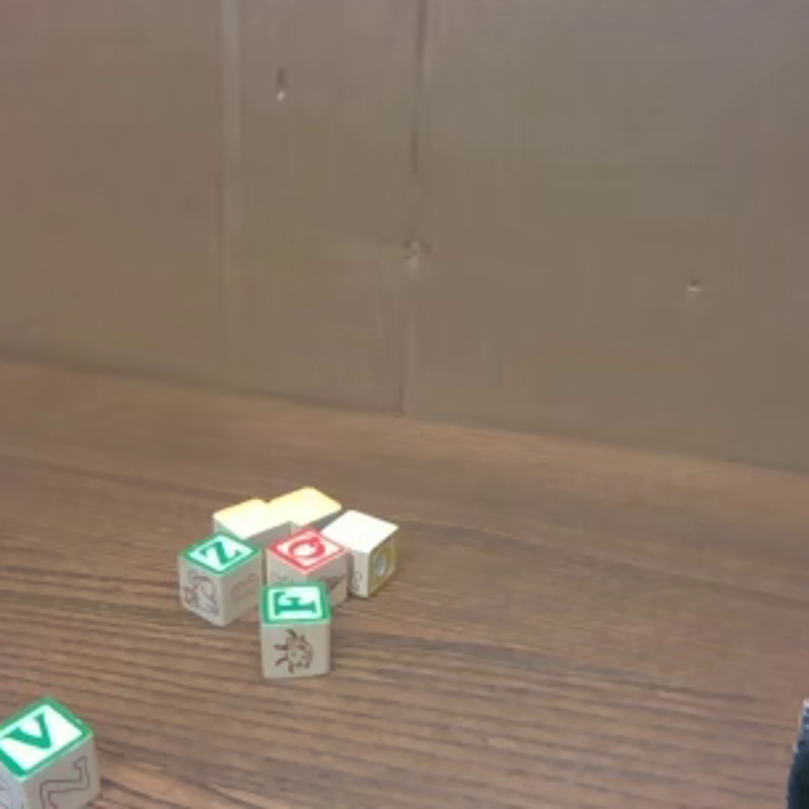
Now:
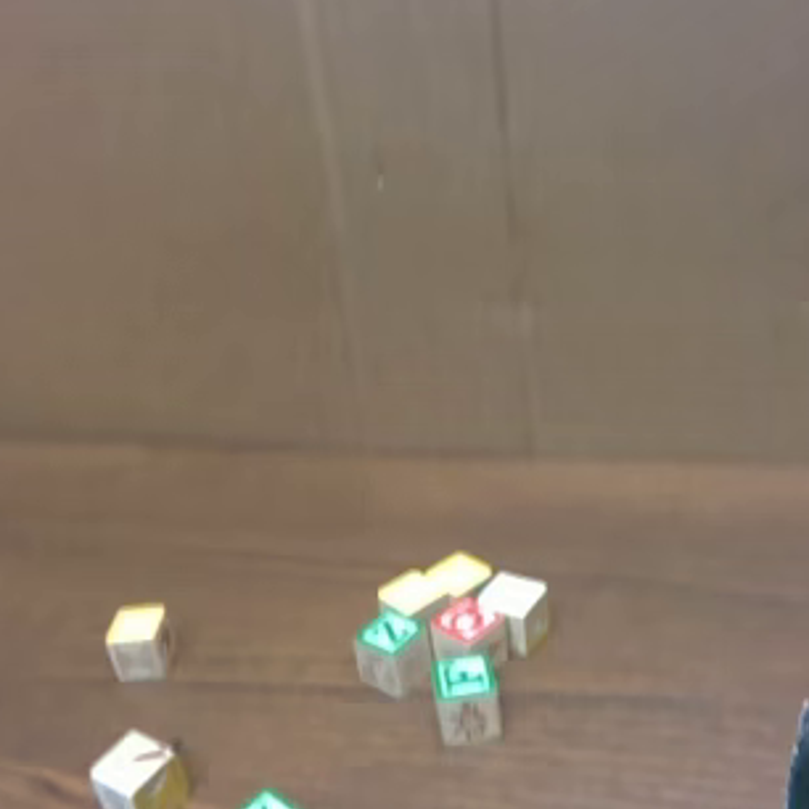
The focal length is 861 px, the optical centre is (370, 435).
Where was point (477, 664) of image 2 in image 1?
[311, 593]
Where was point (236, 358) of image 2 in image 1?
[98, 269]
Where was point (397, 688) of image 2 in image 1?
[220, 615]
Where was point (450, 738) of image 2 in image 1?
[271, 670]
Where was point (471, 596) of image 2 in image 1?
[316, 527]
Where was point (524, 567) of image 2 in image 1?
[375, 510]
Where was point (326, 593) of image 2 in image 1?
[156, 517]
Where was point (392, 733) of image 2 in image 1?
[207, 659]
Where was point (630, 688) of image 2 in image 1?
[471, 637]
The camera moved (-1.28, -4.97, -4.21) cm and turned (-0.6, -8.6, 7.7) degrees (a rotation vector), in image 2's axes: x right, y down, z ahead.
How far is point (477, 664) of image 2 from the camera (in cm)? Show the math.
Same point in image 1: (311, 593)
Lens distortion: small
With the camera's turn undone = (311, 593) rotated by (0.6, 8.6, -7.7) degrees = (461, 582)
Parallax in y = 582 - 664 = -82 px
Pixels from centre = 582 - 435 = 147 px
Depth = (focal length * move down - pixels from centre * move ahead) / parallax = (861 * (-4.97) - 147 * (-4.21)) / (-82) = (-4279.17 - (-618.87)) / (-82) = -3660.3 / (-82) = 44.6 cm
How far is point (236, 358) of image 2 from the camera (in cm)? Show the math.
Same point in image 1: (98, 269)
Lens distortion: small
With the camera's turn undone = (98, 269) rotated by (0.6, 8.6, -7.7) degrees = (215, 294)
Parallax in y = 294 - 358 = -64 px
Pixels from centre = 294 - 435 = -141 px
Depth = (focal length * move down - pixels from centre * move ahead) / parallax = (861 * (-4.97) - (-141) * (-4.21)) / (-64) = (-4279.17 - 593.61) / (-64) = -4872.78 / (-64) = 76.1 cm
